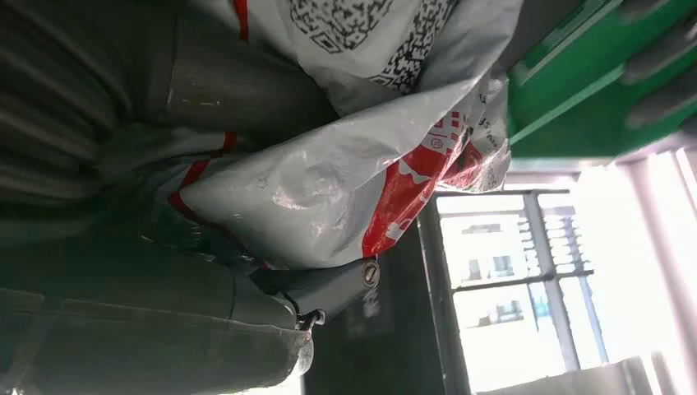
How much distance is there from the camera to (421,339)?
0.335m

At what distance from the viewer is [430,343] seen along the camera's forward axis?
0.336 meters

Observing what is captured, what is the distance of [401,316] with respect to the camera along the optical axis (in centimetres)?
33.8

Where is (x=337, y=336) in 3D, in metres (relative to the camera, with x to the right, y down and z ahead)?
(-0.009, 0.122, 0.321)

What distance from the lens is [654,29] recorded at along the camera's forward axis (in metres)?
0.293

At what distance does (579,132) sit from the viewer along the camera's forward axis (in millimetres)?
512

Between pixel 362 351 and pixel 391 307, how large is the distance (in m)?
0.049

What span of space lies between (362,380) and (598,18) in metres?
0.407

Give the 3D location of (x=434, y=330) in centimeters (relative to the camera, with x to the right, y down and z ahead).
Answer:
(8.4, 12.4, 34.2)

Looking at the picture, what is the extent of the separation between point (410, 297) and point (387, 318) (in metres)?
0.031

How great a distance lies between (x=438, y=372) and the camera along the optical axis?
328 millimetres

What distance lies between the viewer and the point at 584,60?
1.147 ft

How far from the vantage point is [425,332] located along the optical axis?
0.338 metres

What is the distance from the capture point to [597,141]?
519mm

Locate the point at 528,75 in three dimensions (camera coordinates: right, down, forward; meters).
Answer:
(0.211, -0.148, 0.411)
